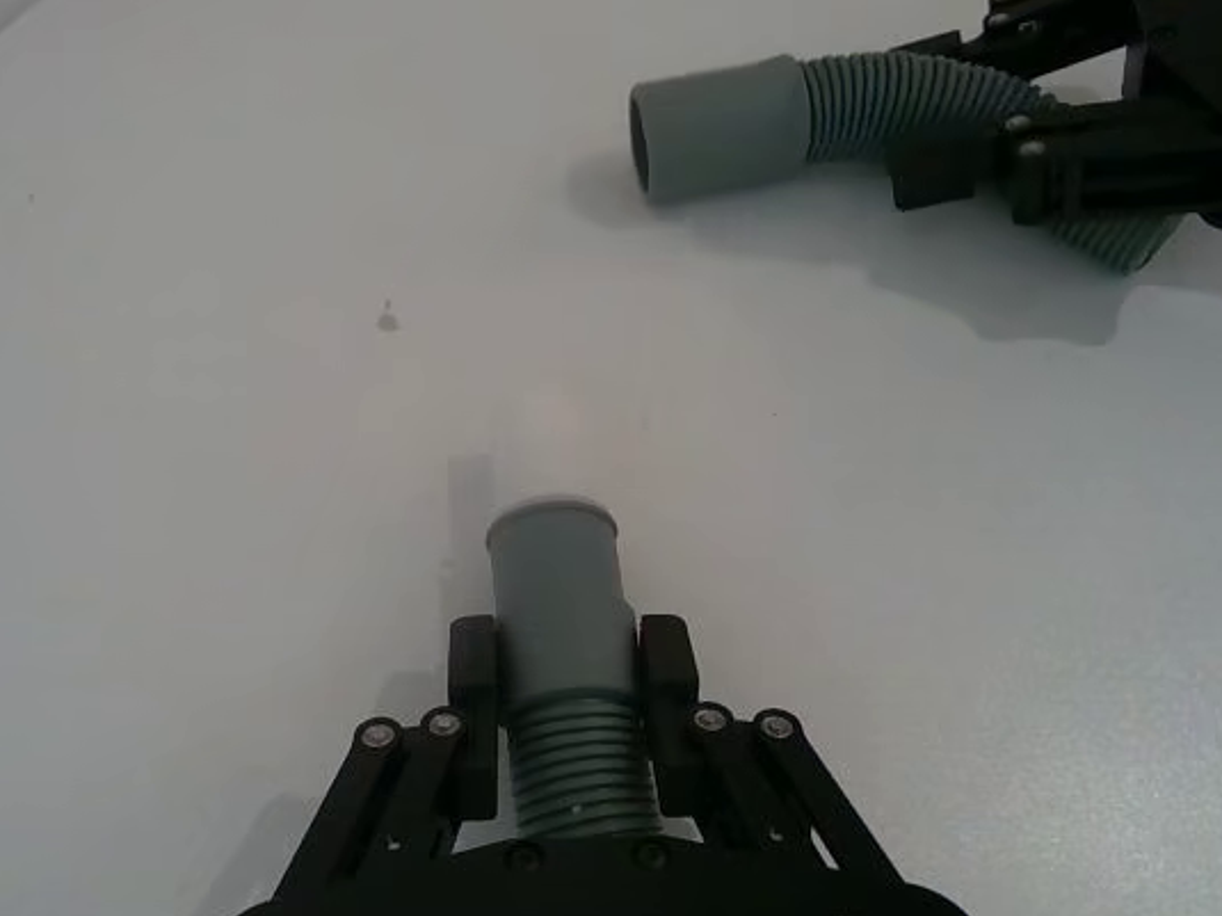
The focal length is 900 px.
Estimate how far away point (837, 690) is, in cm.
17.8
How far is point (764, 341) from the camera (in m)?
0.220
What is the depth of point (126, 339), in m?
0.233
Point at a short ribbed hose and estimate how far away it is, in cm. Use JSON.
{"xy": [567, 766], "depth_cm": 13.8}
